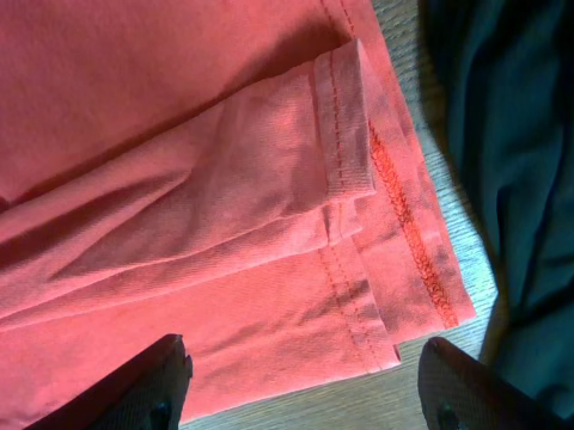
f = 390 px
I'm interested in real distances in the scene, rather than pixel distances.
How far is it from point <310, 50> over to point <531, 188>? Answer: Approximately 9.2 centimetres.
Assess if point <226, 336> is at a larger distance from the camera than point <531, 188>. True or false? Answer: True.
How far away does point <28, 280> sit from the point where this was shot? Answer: Approximately 15.5 centimetres.
